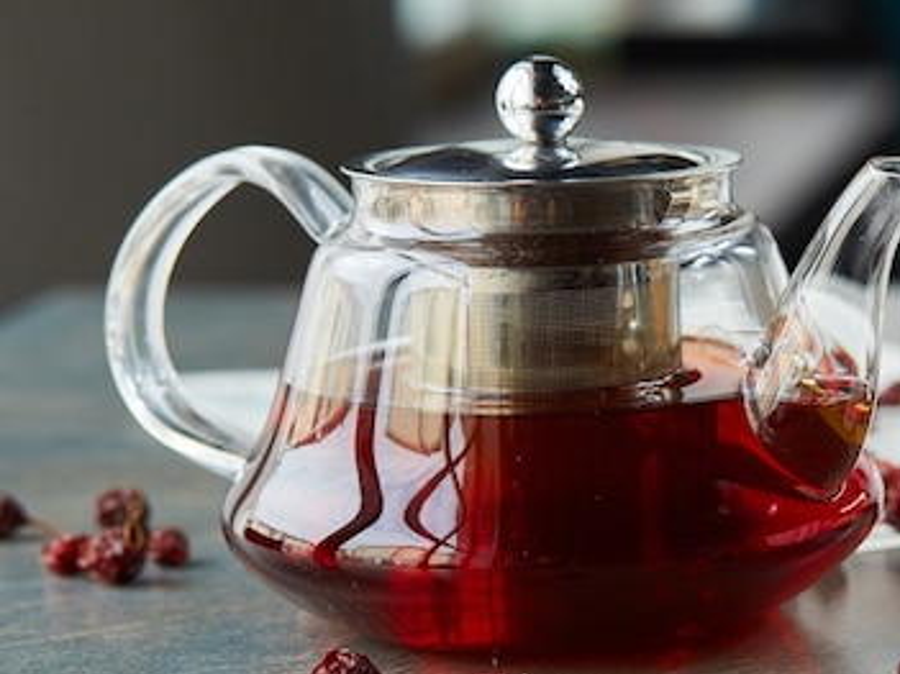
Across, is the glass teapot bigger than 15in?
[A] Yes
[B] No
B
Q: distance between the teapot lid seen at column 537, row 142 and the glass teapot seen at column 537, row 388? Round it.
2in
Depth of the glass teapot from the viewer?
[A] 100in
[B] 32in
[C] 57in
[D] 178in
B
